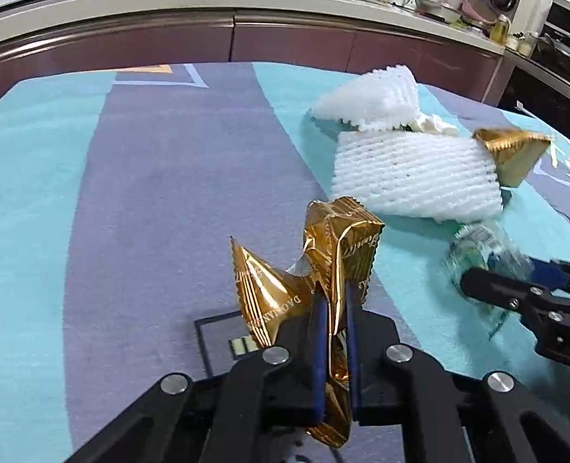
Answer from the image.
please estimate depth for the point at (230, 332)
Approximately 14.5cm.
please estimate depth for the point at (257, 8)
Approximately 56.8cm.
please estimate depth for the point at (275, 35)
Approximately 62.8cm.
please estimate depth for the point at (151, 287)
Approximately 15.4cm.
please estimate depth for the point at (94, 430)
Approximately 9.9cm.
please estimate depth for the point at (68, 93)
Approximately 28.1cm.
